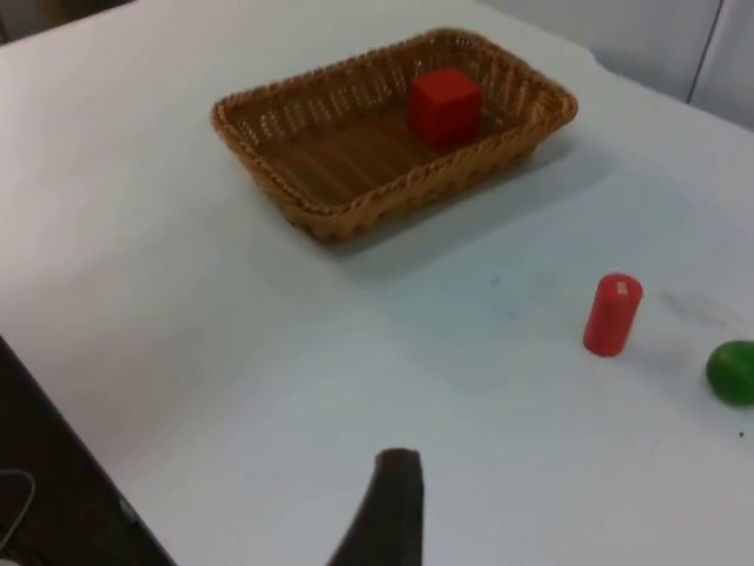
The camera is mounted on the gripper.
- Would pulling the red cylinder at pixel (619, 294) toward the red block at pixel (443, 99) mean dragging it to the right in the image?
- no
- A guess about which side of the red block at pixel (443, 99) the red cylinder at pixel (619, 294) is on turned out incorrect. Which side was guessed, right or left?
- left
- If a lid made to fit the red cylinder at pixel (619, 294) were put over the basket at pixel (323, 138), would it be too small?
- yes
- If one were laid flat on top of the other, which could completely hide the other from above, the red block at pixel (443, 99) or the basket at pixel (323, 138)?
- the basket
